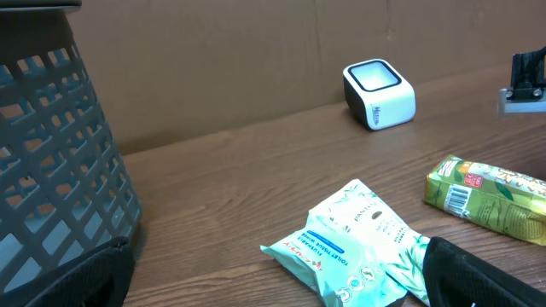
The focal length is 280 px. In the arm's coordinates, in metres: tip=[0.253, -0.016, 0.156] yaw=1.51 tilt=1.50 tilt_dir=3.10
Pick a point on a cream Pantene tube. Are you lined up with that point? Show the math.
Cream Pantene tube: pixel (353, 211)
Spot straight below the gripper: below the image
Offset right in the image ≈ 0.059 m
Offset up in the image ≈ 0.156 m
Image right, in the arm's axes = (cos(yaw), sin(yaw)) = (cos(1.51), sin(1.51)) = (0.061, 0.998)
Image up, in the arm's axes = (-sin(yaw), cos(yaw)) = (-0.998, 0.061)
Move = offset right · image right + offset up · image up = 0.059 · (0.061, 0.998) + 0.156 · (-0.998, 0.061) = (-0.152, 0.068) m
Target = tip + move = (0.253, -0.016) + (-0.152, 0.068) = (0.101, 0.052) m
Length of the move = √((-0.152)² + 0.068²) = 0.167 m
Lined up (within 0.02 m)? 0.167 ≥ 0.02, so no
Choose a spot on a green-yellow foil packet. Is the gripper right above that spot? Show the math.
Green-yellow foil packet: pixel (488, 194)
Spot straight below the gripper: below the image
Offset right in the image ≈ 0.185 m
Offset up in the image ≈ 0.143 m
Image right, in the arm's axes = (cos(yaw), sin(yaw)) = (cos(1.51), sin(1.51)) = (0.061, 0.998)
Image up, in the arm's axes = (-sin(yaw), cos(yaw)) = (-0.998, 0.061)
Move = offset right · image right + offset up · image up = 0.185 · (0.061, 0.998) + 0.143 · (-0.998, 0.061) = (-0.131, 0.193) m
Target = tip + move = (0.253, -0.016) + (-0.131, 0.193) = (0.122, 0.177) m
Length of the move = √((-0.131)² + 0.193²) = 0.233 m
Lined up (within 0.02 m)? 0.233 ≥ 0.02, so no
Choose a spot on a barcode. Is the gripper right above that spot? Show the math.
Barcode: pixel (457, 197)
Spot straight below the gripper: below the image
Offset right in the image ≈ 0.166 m
Offset up in the image ≈ 0.157 m
Image right, in the arm's axes = (cos(yaw), sin(yaw)) = (cos(1.51), sin(1.51)) = (0.061, 0.998)
Image up, in the arm's axes = (-sin(yaw), cos(yaw)) = (-0.998, 0.061)
Move = offset right · image right + offset up · image up = 0.166 · (0.061, 0.998) + 0.157 · (-0.998, 0.061) = (-0.147, 0.175) m
Target = tip + move = (0.253, -0.016) + (-0.147, 0.175) = (0.106, 0.159) m
Length of the move = √((-0.147)² + 0.175²) = 0.229 m
Lined up (within 0.02 m)? 0.229 ≥ 0.02, so no
